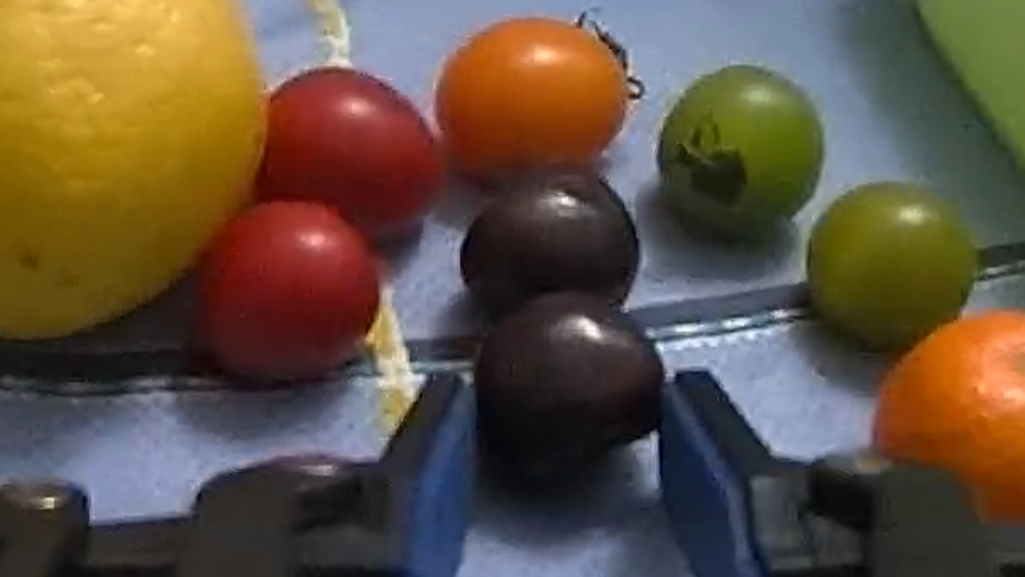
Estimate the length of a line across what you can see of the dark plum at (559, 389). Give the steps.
True size ≈ 2.1 cm
Opposite edges: (507, 317), (608, 457)
Size in pixels = √((608 − 507)² + (457 − 317)²) = 173 px
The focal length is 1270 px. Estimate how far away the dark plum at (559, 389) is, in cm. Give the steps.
Depth = focal length × true size / size in pixels = 1270 × 2.1 / 173 = 15.4 cm
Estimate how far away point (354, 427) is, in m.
0.167
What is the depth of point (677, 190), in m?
0.209
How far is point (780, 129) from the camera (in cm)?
20.5
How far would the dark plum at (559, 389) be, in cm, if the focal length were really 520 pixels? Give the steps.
Depth = focal length × true size / size in pixels = 520 × 2.1 / 173 = 6.3 cm
